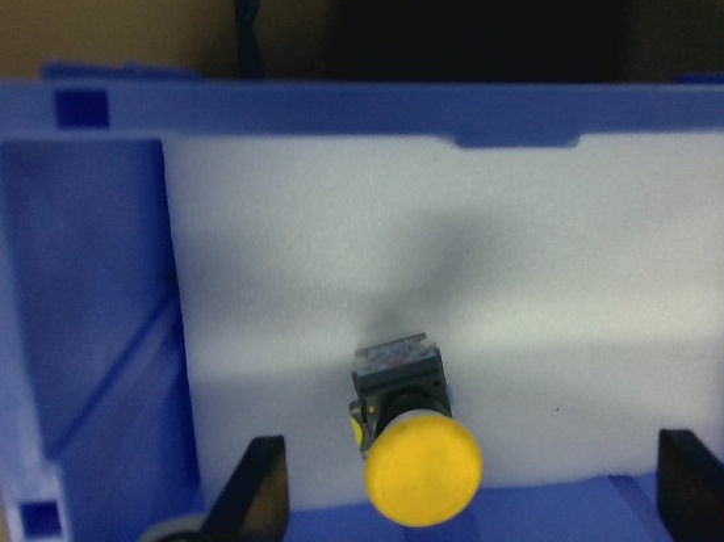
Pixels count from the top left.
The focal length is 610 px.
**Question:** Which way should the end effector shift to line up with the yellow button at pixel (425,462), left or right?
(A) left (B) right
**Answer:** (A)

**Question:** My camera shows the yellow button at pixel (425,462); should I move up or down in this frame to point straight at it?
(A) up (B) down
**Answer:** (B)

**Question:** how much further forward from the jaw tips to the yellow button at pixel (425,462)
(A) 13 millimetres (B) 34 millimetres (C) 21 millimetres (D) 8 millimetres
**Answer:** (B)

